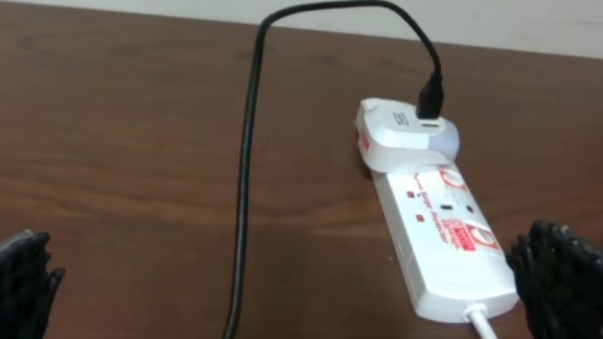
| the white adapter at column 408, row 129 lateral side vs the fingertips | right |
| the white adapter at column 408, row 129 forward distance from tips along the gripper's pointing direction | 0.225 meters |
